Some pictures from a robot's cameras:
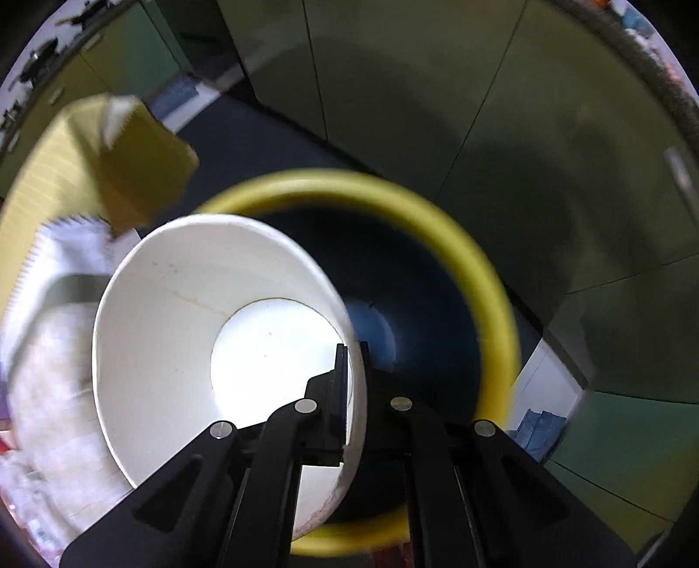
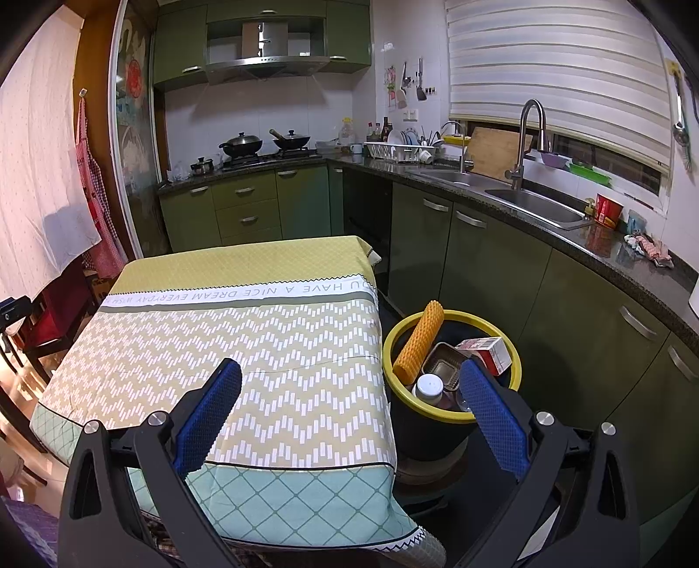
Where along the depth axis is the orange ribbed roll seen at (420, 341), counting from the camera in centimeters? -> 40 centimetres.
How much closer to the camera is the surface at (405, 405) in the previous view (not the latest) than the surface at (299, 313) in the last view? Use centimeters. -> 35 centimetres.
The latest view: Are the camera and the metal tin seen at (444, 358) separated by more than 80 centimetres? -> No.
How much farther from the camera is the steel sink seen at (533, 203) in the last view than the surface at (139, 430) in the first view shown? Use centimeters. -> 68 centimetres.
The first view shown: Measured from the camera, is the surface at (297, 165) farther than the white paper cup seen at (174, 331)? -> Yes.
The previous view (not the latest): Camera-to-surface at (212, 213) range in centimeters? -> 14 centimetres.
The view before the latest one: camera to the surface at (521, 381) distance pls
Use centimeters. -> 74 centimetres.
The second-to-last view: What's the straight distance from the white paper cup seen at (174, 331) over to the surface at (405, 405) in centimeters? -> 13 centimetres.
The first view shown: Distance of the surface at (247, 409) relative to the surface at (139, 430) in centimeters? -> 7 centimetres.
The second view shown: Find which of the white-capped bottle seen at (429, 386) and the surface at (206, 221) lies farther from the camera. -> The surface at (206, 221).
